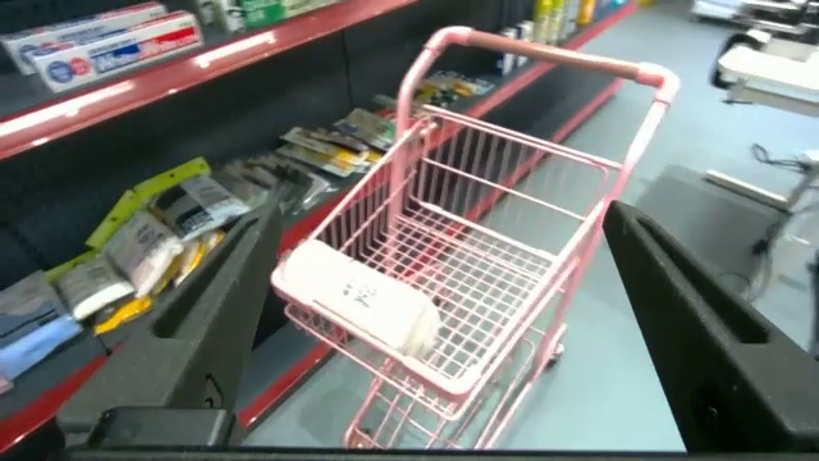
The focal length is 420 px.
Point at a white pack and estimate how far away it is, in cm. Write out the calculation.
Location: (358, 297)
Edges: (287, 257), (434, 335)
Size in the image = sqrt((434 - 287)**2 + (335 - 257)**2) = 166 px
Real size ~ 22.6 cm
Distance = focal length * real size / size in the image = 420 * 22.6 / 166 = 57.2 cm
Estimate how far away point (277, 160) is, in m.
1.10
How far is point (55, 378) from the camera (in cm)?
73.9
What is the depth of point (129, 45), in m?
0.60
